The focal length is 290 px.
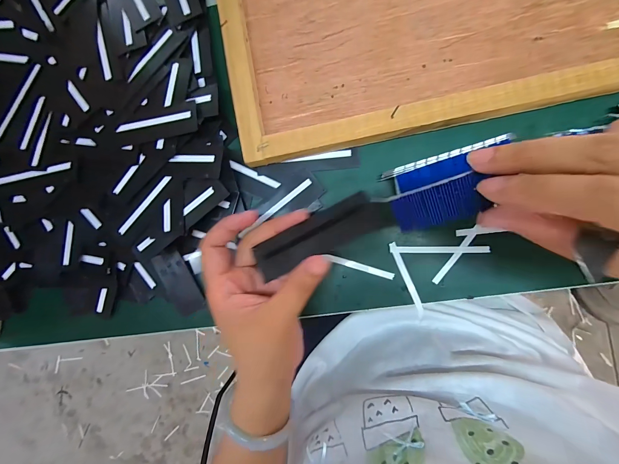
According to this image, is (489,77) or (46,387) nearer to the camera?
(489,77)

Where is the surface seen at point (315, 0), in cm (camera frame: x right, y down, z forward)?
(0.5, -20.1, 25.1)

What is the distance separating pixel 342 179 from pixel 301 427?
27.7 cm

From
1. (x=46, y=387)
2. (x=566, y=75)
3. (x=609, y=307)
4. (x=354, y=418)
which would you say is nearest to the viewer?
(x=566, y=75)

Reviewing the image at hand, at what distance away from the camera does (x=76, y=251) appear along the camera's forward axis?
258mm

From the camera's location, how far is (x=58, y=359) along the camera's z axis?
115.3 cm

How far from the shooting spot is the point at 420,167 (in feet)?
0.736

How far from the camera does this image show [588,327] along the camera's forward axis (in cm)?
94.9

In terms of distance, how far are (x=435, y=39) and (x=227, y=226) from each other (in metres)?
0.231

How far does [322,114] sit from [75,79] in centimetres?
22.7

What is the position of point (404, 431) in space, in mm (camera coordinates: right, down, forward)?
(76, 159, 232)

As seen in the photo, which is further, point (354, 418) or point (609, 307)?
point (609, 307)

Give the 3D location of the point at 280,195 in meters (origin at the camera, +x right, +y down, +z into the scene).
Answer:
(-0.026, -0.032, 0.257)

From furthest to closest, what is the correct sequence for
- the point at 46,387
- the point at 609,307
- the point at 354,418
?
the point at 46,387 → the point at 609,307 → the point at 354,418

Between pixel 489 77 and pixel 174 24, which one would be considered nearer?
pixel 489 77

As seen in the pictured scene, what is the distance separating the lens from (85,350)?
3.780 feet

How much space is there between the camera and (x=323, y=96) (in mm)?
252

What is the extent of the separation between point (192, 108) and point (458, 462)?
0.328 meters

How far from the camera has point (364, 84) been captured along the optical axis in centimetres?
24.8

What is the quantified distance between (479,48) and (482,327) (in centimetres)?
26.7

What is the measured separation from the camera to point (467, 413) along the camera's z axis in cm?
22.7

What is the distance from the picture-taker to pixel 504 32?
0.236 m

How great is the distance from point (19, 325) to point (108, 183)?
0.641 ft
